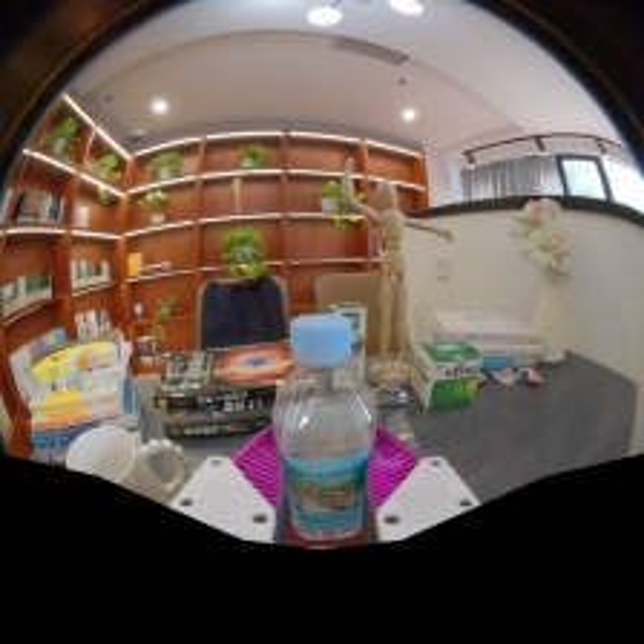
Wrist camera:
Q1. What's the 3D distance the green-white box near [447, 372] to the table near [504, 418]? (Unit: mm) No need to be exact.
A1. around 115 mm

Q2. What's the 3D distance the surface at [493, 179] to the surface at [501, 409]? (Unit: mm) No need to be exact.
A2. around 3124 mm

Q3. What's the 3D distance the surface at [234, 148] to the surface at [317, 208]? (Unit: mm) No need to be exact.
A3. around 1054 mm

